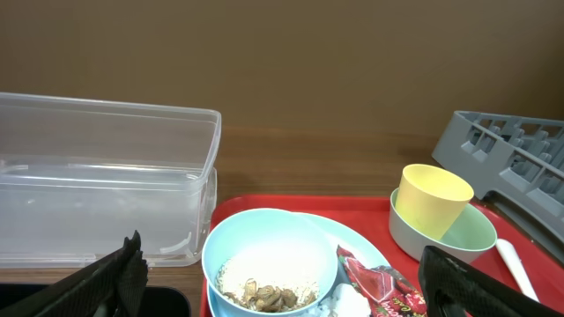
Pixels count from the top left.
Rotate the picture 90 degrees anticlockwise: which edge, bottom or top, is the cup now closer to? Top.
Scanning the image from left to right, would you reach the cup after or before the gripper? After.
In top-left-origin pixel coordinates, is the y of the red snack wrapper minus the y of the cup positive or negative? Positive.
